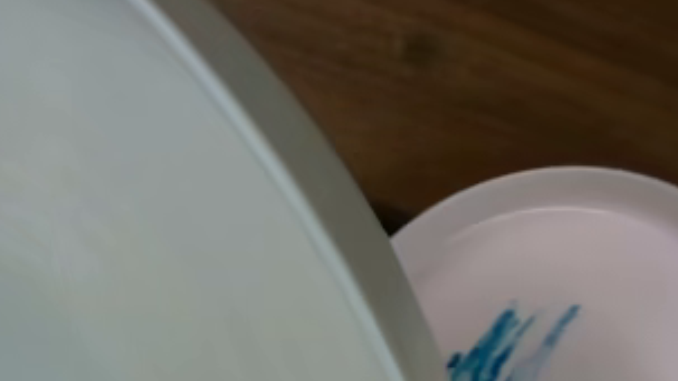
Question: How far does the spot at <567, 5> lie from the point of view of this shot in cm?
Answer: 29.8 cm.

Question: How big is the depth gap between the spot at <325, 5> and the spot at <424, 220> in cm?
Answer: 6.4 cm.

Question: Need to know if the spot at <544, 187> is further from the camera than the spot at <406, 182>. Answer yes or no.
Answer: No.

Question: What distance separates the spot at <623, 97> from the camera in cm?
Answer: 28.8 cm.

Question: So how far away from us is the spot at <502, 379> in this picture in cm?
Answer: 24.8 cm.

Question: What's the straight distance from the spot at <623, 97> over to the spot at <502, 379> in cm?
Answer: 12.7 cm.

